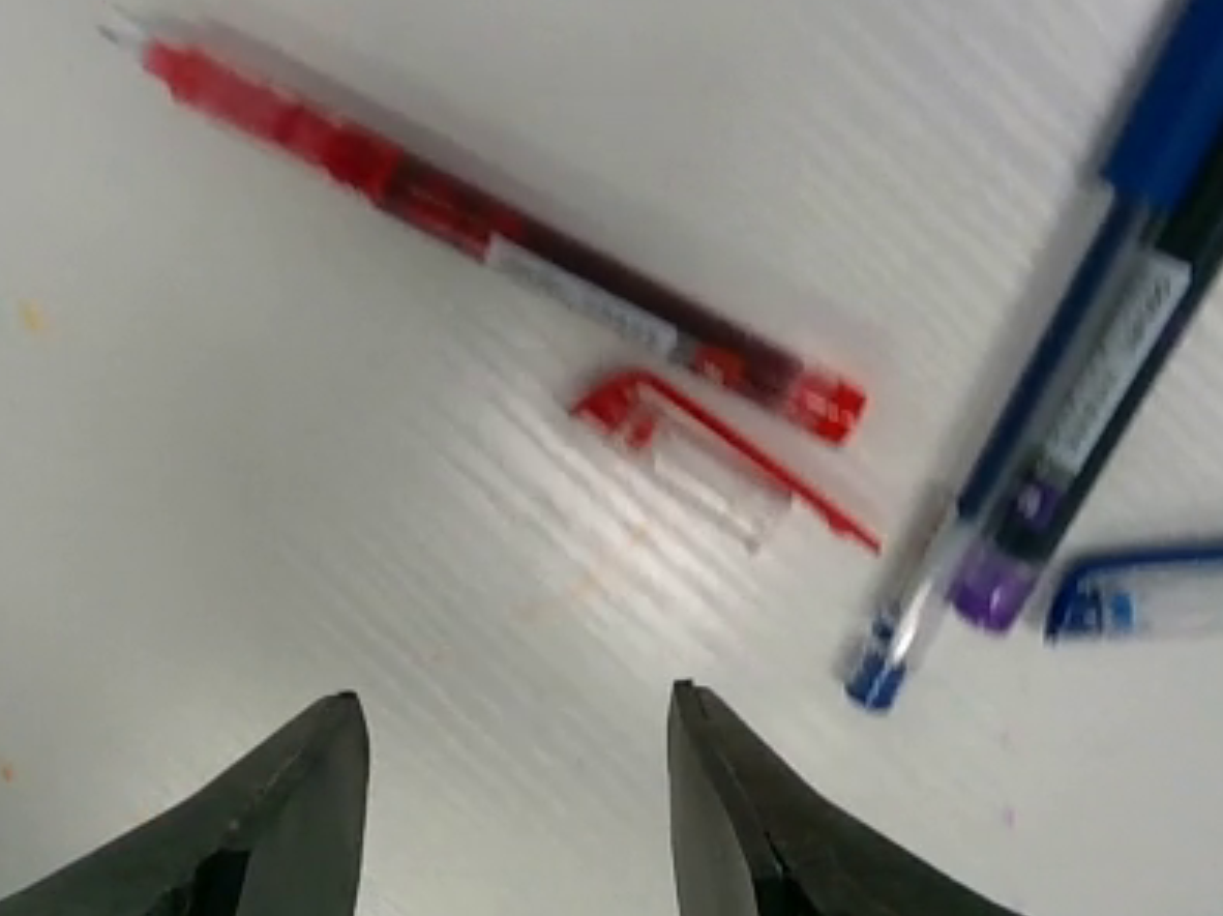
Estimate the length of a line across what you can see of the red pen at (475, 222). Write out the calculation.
Real size ≈ 12.6 cm
Endpoints: (105, 28), (856, 422)
Apparent size = √((856 - 105)² + (422 - 28)²) = 848 px
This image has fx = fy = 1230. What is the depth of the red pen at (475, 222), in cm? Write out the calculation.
Distance = focal length × real size / apparent size = 1230 × 12.6 / 848 = 18.3 cm
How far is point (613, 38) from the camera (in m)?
0.167
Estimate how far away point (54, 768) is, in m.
0.248
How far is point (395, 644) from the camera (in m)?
0.217
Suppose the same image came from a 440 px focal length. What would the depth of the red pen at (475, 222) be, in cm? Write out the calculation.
Distance = focal length × real size / apparent size = 440 × 12.6 / 848 = 6.5 cm
